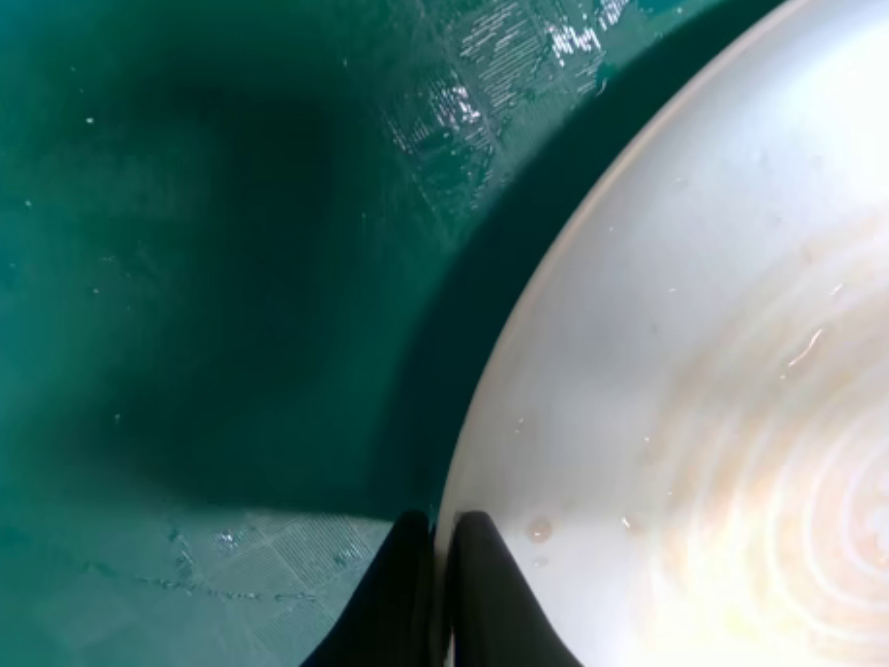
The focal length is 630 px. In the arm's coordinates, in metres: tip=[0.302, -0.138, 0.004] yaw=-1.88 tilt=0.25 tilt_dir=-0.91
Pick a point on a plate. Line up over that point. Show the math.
Plate: pixel (791, 357)
Going straight down, the gripper lands at: (430, 514)
Offset right in the image ≈ 0.058 m
Offset up in the image ≈ 0.025 m
Image right, in the arm's axes = (cos(yaw), sin(yaw)) = (cos(-1.88), sin(-1.88)) = (-0.304, -0.953)
Image up, in the arm's axes = (-sin(yaw), cos(yaw)) = (0.953, -0.304)
Move = offset right · image right + offset up · image up = 0.058 · (-0.304, -0.953) + 0.025 · (0.953, -0.304) = (0.006, -0.063) m
New position = tip + move = (0.302, -0.138) + (0.006, -0.063) = (0.308, -0.201) m
Length of the move = √(0.006² + (-0.063)²) = 0.063 m
Lined up already (within 0.02 m)? 0.063 ≥ 0.02, so no
